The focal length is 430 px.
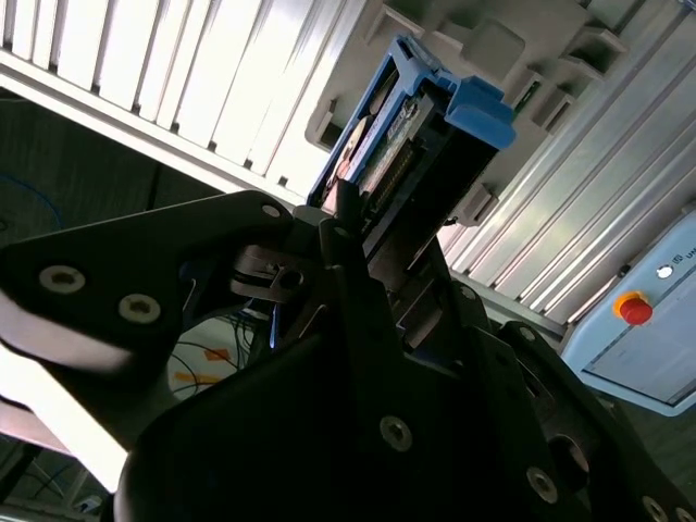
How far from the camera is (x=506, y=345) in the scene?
10.0cm

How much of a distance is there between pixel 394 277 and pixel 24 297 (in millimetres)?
101

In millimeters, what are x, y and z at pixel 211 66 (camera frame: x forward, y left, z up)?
(396, 125, 177)

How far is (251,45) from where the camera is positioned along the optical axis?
1.262 feet

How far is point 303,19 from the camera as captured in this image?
1.221 ft

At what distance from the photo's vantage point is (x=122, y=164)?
1297 mm

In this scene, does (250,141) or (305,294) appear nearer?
(305,294)

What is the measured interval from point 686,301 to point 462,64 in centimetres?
37.0

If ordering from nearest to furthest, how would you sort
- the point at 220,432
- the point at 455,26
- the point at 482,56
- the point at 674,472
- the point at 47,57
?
the point at 220,432
the point at 482,56
the point at 455,26
the point at 47,57
the point at 674,472

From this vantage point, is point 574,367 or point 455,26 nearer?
point 455,26

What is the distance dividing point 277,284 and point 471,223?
14.68 inches

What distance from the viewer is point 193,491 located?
53mm

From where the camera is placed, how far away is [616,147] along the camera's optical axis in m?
0.42

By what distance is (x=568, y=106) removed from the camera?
37.6cm

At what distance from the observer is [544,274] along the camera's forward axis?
507 mm

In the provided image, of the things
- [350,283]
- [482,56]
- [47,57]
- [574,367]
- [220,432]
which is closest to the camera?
[220,432]

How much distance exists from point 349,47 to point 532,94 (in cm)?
16.4

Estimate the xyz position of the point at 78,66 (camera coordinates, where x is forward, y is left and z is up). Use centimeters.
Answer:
(40.0, 25.2, 18.0)

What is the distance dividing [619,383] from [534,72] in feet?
1.36

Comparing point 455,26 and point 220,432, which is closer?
point 220,432

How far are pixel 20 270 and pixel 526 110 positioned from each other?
16.53 inches

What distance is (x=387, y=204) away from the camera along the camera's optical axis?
134 millimetres

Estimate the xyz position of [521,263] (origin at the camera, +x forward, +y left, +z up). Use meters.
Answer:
(0.499, -0.203, -0.006)
